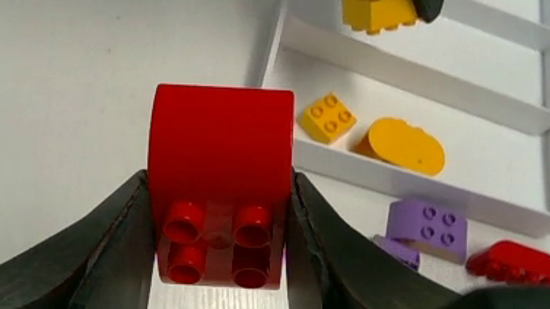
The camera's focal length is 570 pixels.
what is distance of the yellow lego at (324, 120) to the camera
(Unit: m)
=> I'd estimate 0.446 metres.
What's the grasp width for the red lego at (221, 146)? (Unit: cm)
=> Looks like 3.1 centimetres.
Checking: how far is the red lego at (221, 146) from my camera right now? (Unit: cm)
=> It's 12.4 centimetres away.
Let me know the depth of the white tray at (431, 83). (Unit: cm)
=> It's about 48.6 centimetres away.
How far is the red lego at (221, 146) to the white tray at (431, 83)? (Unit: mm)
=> Close to 399 millimetres.
